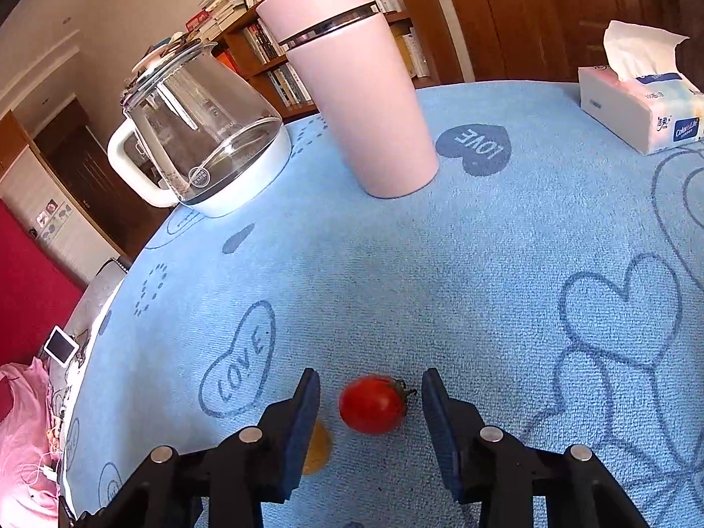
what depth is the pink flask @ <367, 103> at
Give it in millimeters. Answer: 152 millimeters
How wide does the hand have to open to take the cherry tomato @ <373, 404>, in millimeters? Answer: 28 millimeters
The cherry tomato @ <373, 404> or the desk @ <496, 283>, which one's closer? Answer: the cherry tomato
